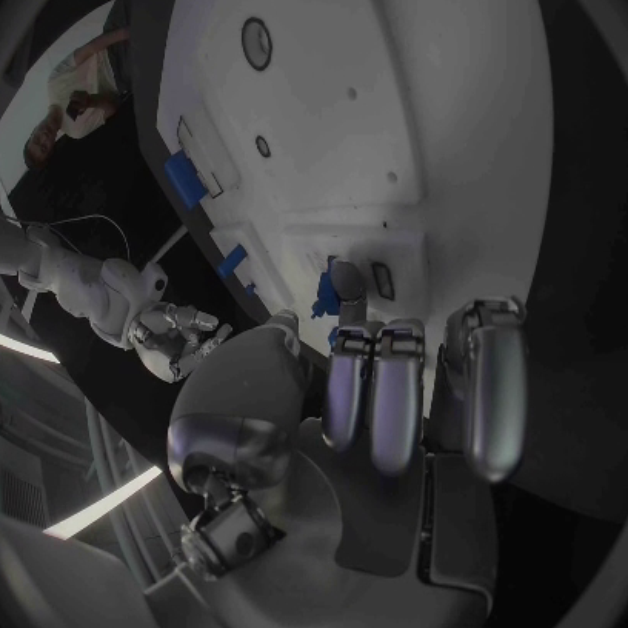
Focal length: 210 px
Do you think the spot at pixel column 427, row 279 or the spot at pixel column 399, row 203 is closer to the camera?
The spot at pixel column 399, row 203 is closer.
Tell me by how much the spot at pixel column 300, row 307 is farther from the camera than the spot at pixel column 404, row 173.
0.199 m.
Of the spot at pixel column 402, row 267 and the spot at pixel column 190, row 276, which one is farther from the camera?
The spot at pixel column 190, row 276 lies farther out.
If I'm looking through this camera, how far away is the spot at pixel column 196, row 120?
Roughly 0.129 m from the viewpoint.
